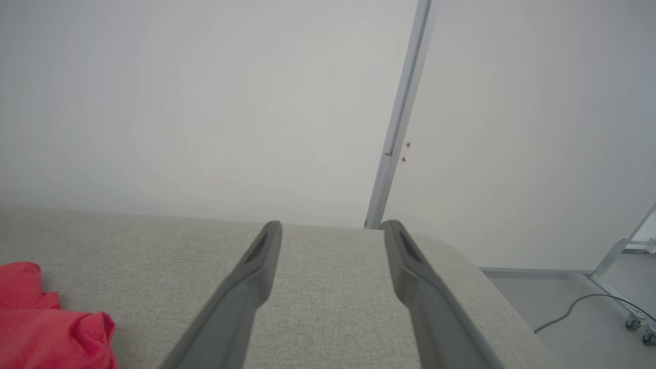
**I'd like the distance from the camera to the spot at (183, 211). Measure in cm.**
Roughly 57.4 cm

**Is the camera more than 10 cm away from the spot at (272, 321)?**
Yes

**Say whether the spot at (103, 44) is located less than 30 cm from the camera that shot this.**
No

